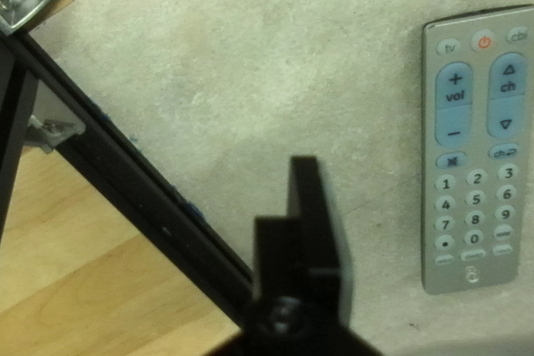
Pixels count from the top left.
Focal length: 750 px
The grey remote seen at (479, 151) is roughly 4.8cm across.
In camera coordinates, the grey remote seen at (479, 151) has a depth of 33.6cm.
